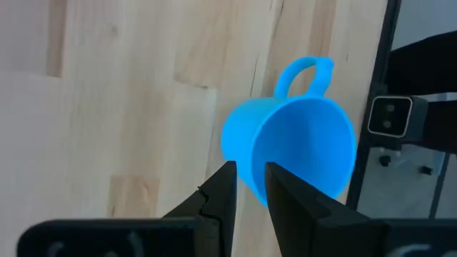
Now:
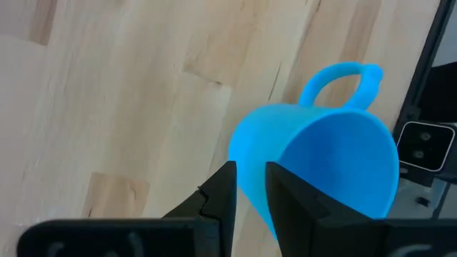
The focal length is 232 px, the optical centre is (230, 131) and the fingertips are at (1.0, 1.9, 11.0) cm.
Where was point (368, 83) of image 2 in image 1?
[321, 73]
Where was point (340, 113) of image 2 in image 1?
[301, 100]
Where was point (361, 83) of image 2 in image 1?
[316, 74]
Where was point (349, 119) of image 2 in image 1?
[309, 104]
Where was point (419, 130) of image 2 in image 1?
[385, 104]
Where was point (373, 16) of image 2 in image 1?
[332, 12]
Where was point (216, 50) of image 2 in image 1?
[198, 60]
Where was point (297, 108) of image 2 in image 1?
[267, 100]
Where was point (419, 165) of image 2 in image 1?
[388, 133]
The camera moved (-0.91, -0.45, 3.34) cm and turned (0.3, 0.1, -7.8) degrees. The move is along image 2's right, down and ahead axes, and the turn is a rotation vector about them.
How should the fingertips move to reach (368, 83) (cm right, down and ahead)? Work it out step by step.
Match in image 1: (321, 73)
Lens distortion: small
Corrected for the turn = (321, 73) rotated by (-0.3, -0.1, 7.8) degrees = (327, 87)
Disparity in x = 327 − 368 = -41 px
Pixels from centre = 327 − 230 = 97 px
Depth = (focal length × move right − pixels from centre × move ahead) / disparity = (232 × (-0.91) − 97 × 3.34) / (-41) = (-211.12 − 323.98) / (-41) = -535.1 / (-41) = 13.1 cm
Right of the camera = (x − centre x) × depth / focal length = (368 − 230) × 13.1 / 232 = 7.8 cm
Down from the camera = (y − centre y) × depth / focal length = (83 − 131) × 13.1 / 232 = -2.7 cm
From the fingertips = (right, down, depth) − fingertips = (7.8, -2.7, 13.1) − (1.0, 1.9, 11.0) = (6.8, -4.6, 2.1) cm
Between the fingers? no
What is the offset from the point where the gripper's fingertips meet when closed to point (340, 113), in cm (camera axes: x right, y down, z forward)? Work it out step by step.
Match in image 1: (301, 100)
Lens distortion: small
Corrected for the turn = (301, 100) rotated by (-0.3, -0.1, 7.8) degrees = (304, 111)
Disparity in x = 304 − 340 = -36 px
Pixels from centre = 304 − 230 = 74 px
Depth = (focal length × move right − pixels from centre × move ahead) / disparity = (232 × (-0.91) − 74 × 3.34) / (-36) = (-211.12 − 247.16) / (-36) = -458.28 / (-36) = 12.7 cm
Right of the camera = (x − centre x) × depth / focal length = (340 − 230) × 12.7 / 232 = 6.0 cm
Down from the camera = (y − centre y) × depth / focal length = (113 − 131) × 12.7 / 232 = -1.0 cm
From the fingertips = (right, down, depth) − fingertips = (6.0, -1.0, 12.7) − (1.0, 1.9, 11.0) = (5.0, -2.9, 1.7) cm
Between the fingers? no
